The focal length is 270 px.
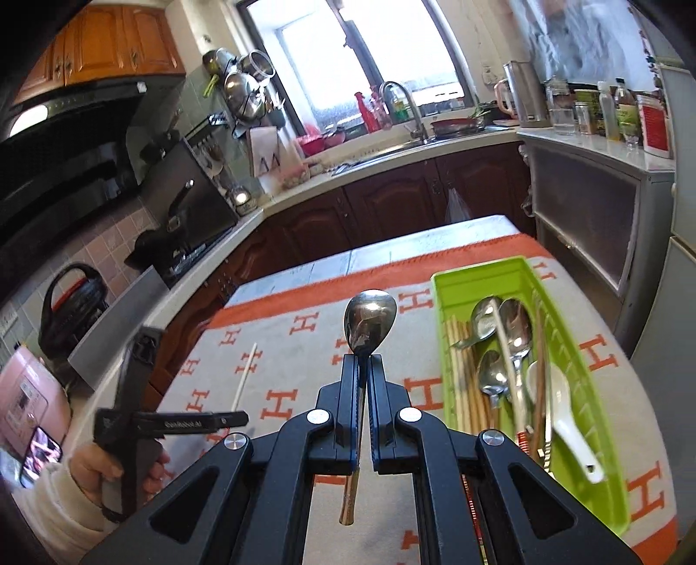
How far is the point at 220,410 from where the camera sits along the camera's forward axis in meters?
0.312

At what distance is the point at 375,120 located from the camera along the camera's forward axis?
1.269m

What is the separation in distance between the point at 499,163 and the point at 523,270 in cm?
81.0

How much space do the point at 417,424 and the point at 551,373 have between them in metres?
0.180

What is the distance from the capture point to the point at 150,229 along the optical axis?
98.3 centimetres

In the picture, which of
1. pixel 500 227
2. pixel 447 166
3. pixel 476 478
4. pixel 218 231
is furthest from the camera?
pixel 218 231

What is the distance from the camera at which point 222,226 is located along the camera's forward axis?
100.0 cm

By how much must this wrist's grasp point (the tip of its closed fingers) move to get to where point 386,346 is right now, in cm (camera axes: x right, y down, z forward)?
(3.1, 1.9, 17.8)

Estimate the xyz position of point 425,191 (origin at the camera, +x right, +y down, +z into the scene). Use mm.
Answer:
(250, -404, 937)

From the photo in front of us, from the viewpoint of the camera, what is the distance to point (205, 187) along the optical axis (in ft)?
2.862

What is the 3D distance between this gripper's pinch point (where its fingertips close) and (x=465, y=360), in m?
0.155

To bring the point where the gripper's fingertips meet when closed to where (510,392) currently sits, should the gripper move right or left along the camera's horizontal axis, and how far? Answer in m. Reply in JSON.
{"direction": "right", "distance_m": 0.119}

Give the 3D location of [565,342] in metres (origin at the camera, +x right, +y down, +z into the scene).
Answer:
(0.176, 0.037, 0.177)

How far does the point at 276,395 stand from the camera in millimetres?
304

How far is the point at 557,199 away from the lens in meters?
0.656

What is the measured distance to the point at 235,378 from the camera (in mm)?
359

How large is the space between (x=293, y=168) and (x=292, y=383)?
1.385 m

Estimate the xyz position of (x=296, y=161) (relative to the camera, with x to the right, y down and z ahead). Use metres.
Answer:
(-0.359, -0.781, 1.360)

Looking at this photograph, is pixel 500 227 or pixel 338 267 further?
pixel 338 267

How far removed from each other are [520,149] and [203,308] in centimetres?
119.7

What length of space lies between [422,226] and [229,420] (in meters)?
0.966

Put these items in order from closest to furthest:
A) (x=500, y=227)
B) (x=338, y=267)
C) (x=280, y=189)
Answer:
(x=500, y=227) → (x=338, y=267) → (x=280, y=189)

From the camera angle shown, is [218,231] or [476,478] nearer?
[476,478]

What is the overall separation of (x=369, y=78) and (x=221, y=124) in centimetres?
89.6

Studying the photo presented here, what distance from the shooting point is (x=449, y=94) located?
1153mm

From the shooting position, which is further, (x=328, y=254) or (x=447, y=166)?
(x=328, y=254)

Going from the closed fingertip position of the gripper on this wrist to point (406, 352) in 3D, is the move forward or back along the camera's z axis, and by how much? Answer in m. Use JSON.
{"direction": "forward", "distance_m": 0.159}
